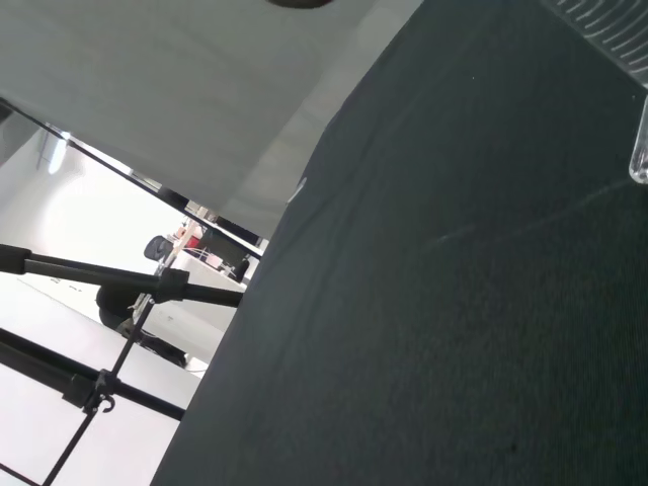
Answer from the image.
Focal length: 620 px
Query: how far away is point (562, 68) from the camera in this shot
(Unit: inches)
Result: About 10.3 inches.
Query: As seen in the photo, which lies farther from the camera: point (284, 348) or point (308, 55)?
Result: Point (308, 55).
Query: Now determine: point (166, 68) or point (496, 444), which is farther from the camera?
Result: Point (166, 68).
